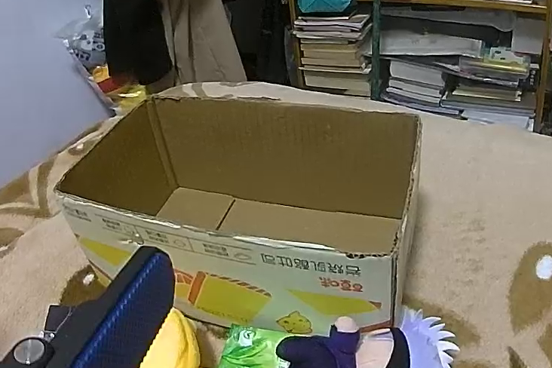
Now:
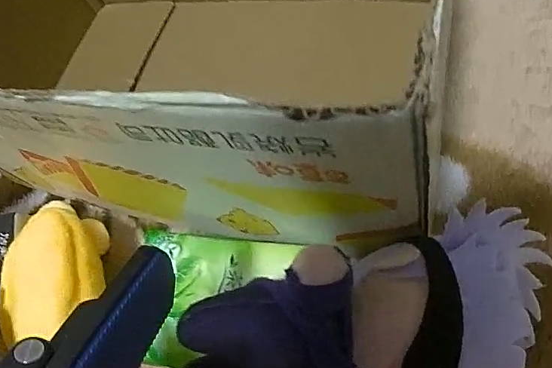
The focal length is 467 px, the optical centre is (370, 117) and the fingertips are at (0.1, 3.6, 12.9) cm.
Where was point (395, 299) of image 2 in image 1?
[377, 348]
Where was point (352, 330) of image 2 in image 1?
[356, 362]
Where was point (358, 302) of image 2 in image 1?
[360, 349]
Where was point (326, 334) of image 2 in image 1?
[346, 360]
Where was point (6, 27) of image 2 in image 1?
[122, 184]
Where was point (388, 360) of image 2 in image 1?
out of view
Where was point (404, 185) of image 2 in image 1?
[385, 296]
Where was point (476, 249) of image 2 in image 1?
[417, 334]
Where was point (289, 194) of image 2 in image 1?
[327, 299]
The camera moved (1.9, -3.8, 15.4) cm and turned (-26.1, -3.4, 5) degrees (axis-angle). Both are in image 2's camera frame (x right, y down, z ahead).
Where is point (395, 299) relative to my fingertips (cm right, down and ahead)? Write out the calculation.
Match in image 1: (377, 348)
Lens distortion: too large to triangulate
Estimated depth ≈ 11.7 cm
Right of the camera ≈ 0.7 cm
Down from the camera ≈ 4.8 cm
Offset = (right, down, depth) − fingertips = (0.7, 4.8, 11.7) − (0.1, 3.6, 12.9) = (0.6, 1.2, -1.2) cm
Between the fingers? yes
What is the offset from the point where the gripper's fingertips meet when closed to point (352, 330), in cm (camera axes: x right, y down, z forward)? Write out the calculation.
Match in image 1: (356, 362)
Lens distortion: too large to triangulate
Estimated depth ≈ 11.5 cm
Right of the camera ≈ -0.5 cm
Down from the camera ≈ 5.7 cm
Offset = (right, down, depth) − fingertips = (-0.5, 5.7, 11.5) − (0.1, 3.6, 12.9) = (-0.6, 2.1, -1.4) cm
Between the fingers? maybe
